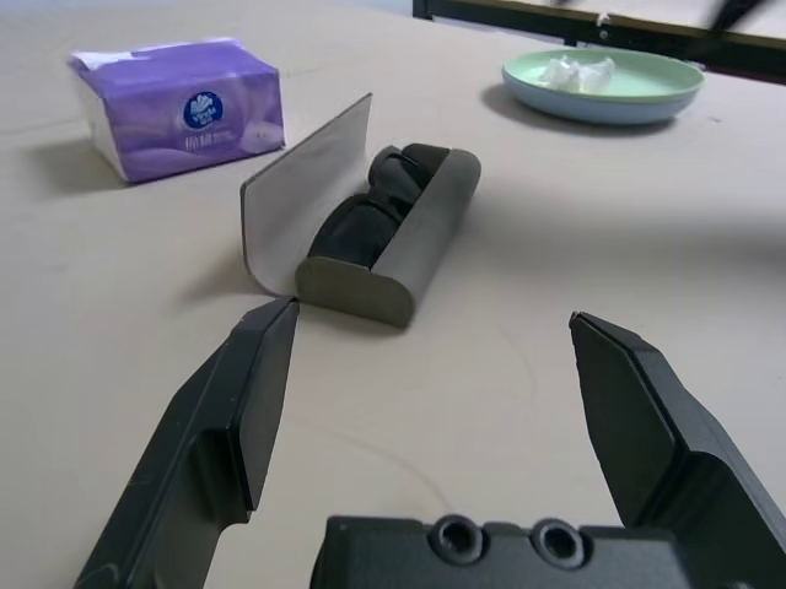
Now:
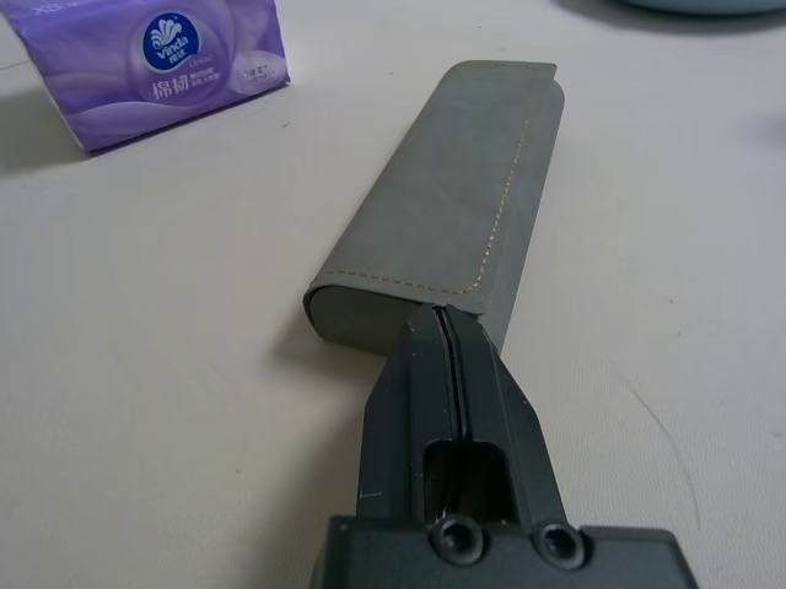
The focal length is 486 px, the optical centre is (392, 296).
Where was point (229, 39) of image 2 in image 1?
[244, 112]
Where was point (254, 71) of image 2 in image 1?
[260, 136]
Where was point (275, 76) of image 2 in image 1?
[274, 141]
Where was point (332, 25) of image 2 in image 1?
[318, 109]
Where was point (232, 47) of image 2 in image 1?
[246, 117]
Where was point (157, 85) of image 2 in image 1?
[189, 139]
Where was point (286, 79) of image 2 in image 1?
[282, 144]
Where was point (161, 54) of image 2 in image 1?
[195, 118]
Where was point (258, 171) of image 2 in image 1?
hidden
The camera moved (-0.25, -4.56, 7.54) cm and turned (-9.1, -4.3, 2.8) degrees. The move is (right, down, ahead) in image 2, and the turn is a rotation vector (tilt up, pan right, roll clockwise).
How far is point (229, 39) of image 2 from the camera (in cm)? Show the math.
Same point in image 1: (244, 112)
Lens distortion: small
Corrected for the turn = (244, 112) rotated by (9.1, 4.3, -2.8) degrees = (262, 30)
Disparity in x = 262 - 229 = 33 px
Pixels from centre = 262 - 392 = -130 px
Depth = (focal length · move right - pixels from centre · move ahead) / disparity = (486 · (-0.25) - (-130) · 7.54) / 33 = (-121.5 - (-980.2)) / 33 = 858.7 / 33 = 26.0 cm
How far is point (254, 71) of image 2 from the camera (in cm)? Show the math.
Same point in image 1: (260, 136)
Lens distortion: small
Corrected for the turn = (260, 136) rotated by (9.1, 4.3, -2.8) degrees = (281, 55)
Disparity in x = 281 - 254 = 27 px
Pixels from centre = 281 - 392 = -111 px
Depth = (focal length · move right - pixels from centre · move ahead) / disparity = (486 · (-0.25) - (-111) · 7.54) / 27 = (-121.5 - (-836.94)) / 27 = 715.44 / 27 = 26.5 cm
